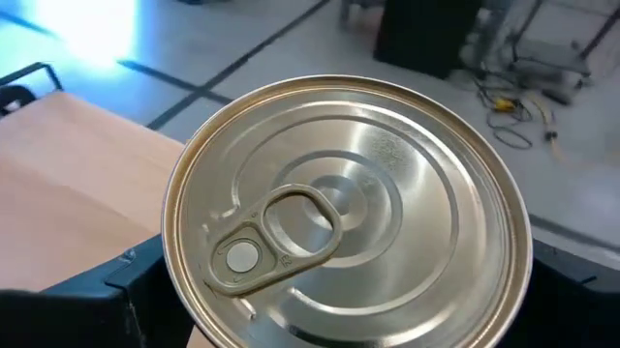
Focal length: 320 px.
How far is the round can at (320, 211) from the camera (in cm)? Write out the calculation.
Physical span ≈ 8.9 cm
Edge pixels: (163, 212), (525, 210)
Span in the image = √((525 − 163)² + (212 − 210)²) = 362 px
Depth = focal length × physical span / span in the image = 320 × 8.9 / 362 = 7.9 cm
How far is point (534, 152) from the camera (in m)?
1.883
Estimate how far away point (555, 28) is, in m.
2.936
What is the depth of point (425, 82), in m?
2.308
